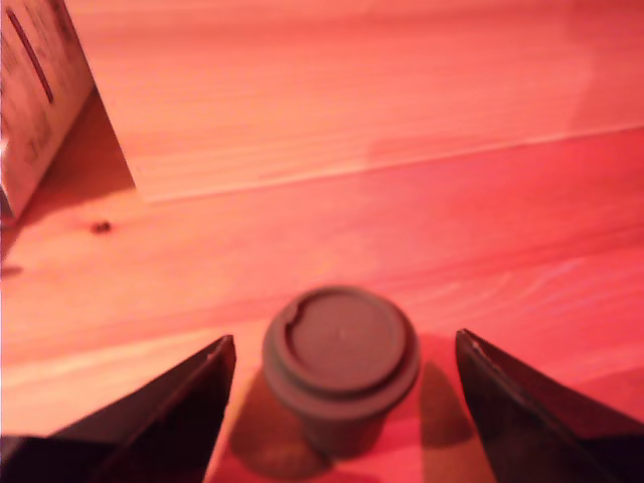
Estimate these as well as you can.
The scene depth at the small dark tapered coffee capsule located at (340, 356) is 9.5 centimeters.
In terms of distance to the camera, between the surface at (40, 335) and the surface at (293, 180) the larger belongs to the surface at (293, 180).
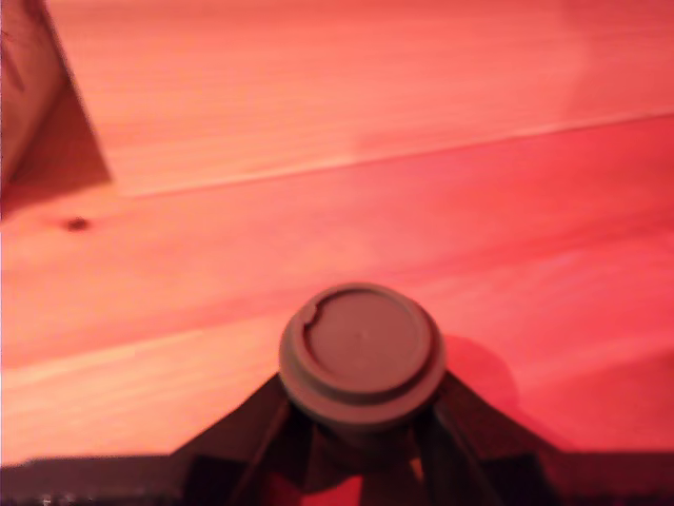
The scene depth at the coffee capsule located at (361, 353) is 9.3 centimeters.
